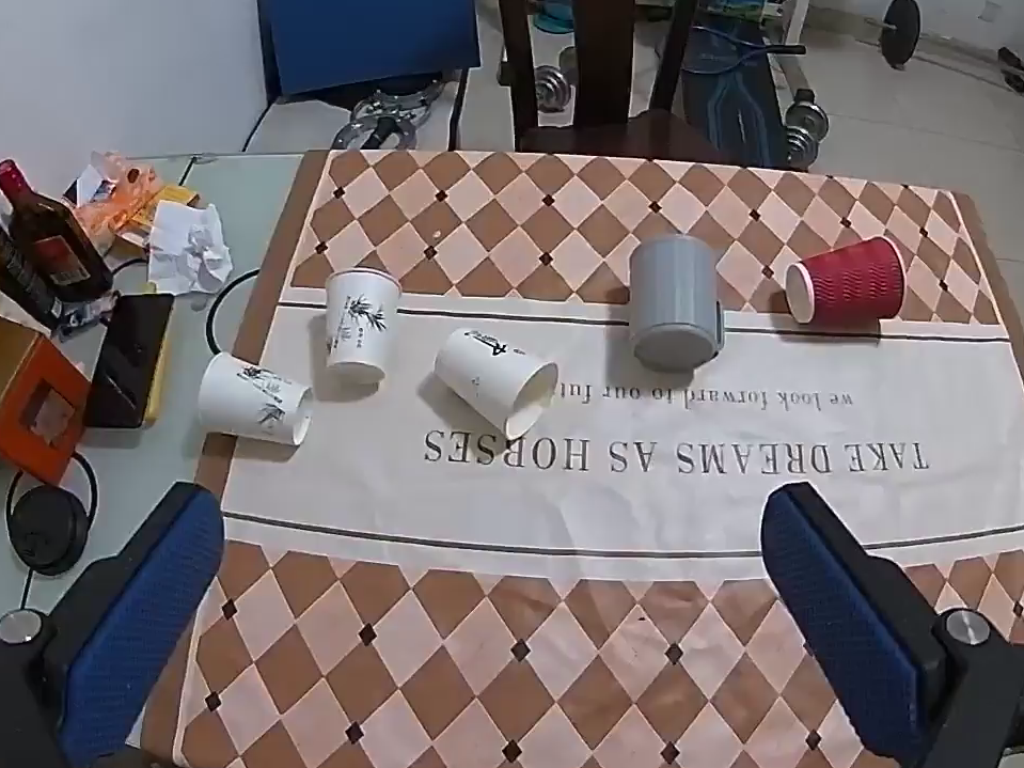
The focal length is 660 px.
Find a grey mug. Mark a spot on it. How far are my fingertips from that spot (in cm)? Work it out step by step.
Where the fingertips would meet: pixel (485, 465), depth ≈ 13.1 cm
Grey mug: pixel (671, 304), depth ≈ 56.5 cm
Forward = object depth − fingertip depth = 56.5 − 13.1 = 43.4 cm
Right of the fingertips ≈ 16.3 cm
Down from the fingertips ≈ -2.6 cm
Straight-line distance = √(forward² + right² + down²) = √(43.4² + 16.3² + (-2.6)²) = 46.4 cm
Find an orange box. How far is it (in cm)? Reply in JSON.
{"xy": [18, 400], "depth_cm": 48.3}
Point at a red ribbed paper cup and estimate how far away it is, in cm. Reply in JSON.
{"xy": [850, 279], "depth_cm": 58.4}
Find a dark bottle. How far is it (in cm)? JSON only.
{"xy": [49, 233], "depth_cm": 59.6}
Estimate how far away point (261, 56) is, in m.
1.30
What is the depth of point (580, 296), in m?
0.66
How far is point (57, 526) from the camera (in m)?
0.50
